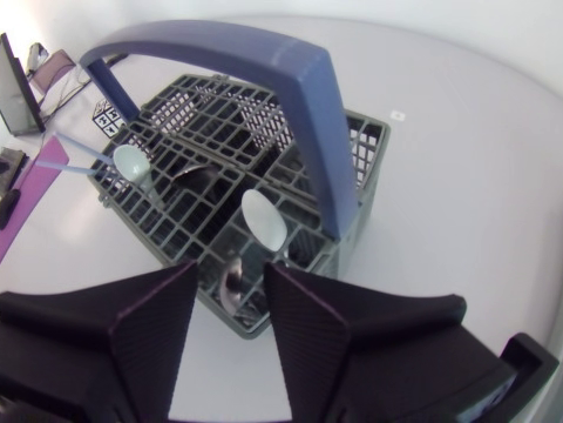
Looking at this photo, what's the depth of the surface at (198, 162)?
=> ~17.2 centimeters
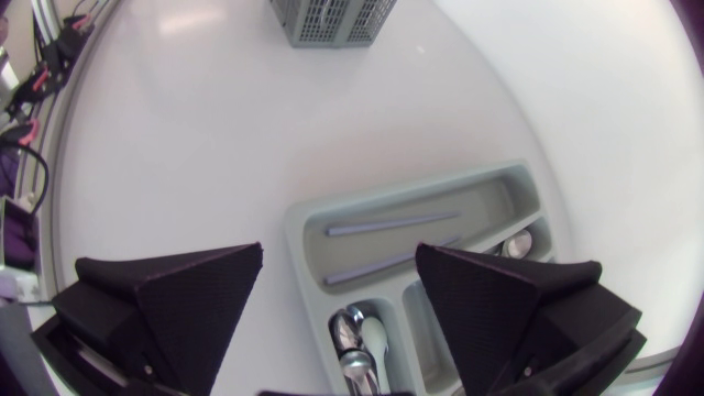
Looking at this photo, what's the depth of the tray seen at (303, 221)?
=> ~20.2 centimeters
